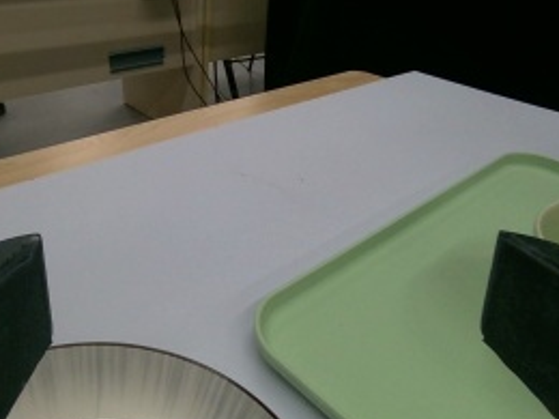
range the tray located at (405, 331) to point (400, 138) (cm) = 29.1
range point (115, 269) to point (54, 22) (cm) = 118.7
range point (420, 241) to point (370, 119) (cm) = 24.4
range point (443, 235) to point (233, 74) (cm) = 167.7
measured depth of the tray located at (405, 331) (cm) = 26.9
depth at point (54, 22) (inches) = 47.5
